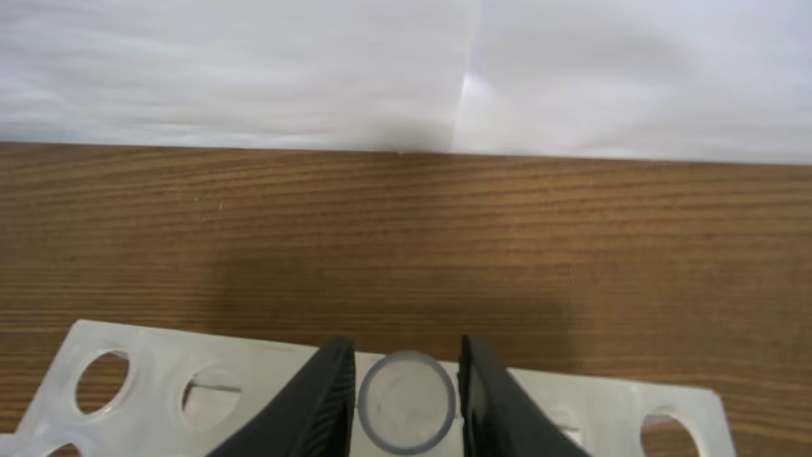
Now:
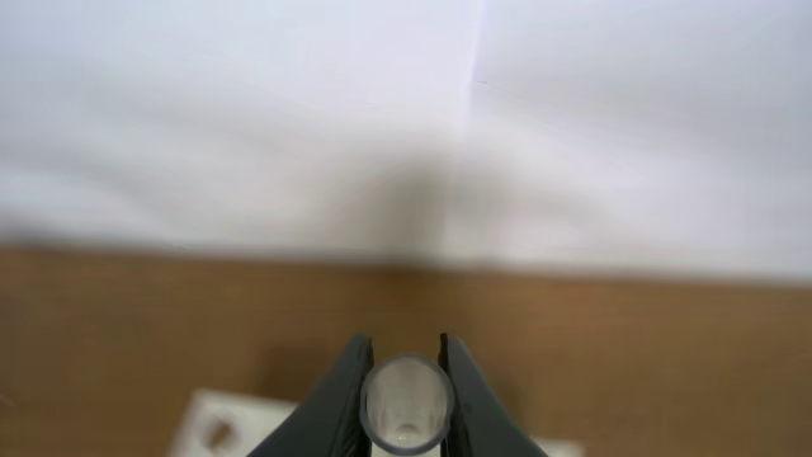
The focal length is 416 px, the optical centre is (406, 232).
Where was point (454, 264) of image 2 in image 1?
[469, 151]
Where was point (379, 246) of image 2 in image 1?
[370, 129]
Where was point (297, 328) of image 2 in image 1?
[263, 233]
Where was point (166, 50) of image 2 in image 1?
out of view
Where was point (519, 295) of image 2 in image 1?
[555, 187]
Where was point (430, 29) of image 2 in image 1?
out of view
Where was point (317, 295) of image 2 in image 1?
[289, 192]
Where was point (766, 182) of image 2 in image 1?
out of view
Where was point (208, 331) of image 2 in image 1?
[144, 240]
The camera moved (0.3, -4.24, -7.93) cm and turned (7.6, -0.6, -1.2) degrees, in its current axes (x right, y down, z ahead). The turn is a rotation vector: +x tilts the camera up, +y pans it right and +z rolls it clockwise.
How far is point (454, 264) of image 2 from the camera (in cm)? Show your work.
Same point in image 1: (469, 151)
Lens distortion: small
Without the rotation = (469, 151) rotated by (-7.6, 0.6, 1.2) degrees = (473, 208)
Parallax in y = 208 − 264 = -56 px
Pixels from centre = 208 − 232 = -24 px
Depth = (focal length × move down − pixels from centre × move ahead) / parallax = (416 × (-4.24) − (-24) × (-7.93)) / (-56) = (-1763.84 − 190.32) / (-56) = -1954.16 / (-56) = 34.9 cm
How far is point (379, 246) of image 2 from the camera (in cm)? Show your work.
Same point in image 1: (370, 129)
Lens distortion: small
Without the rotation = (370, 129) rotated by (-7.6, 0.6, 1.2) degrees = (377, 185)
Parallax in y = 185 − 246 = -61 px
Pixels from centre = 185 − 232 = -47 px
Depth = (focal length × move down − pixels from centre × move ahead) / parallax = (416 × (-4.24) − (-47) × (-7.93)) / (-61) = (-1763.84 − 372.71) / (-61) = -2136.55 / (-61) = 35.0 cm
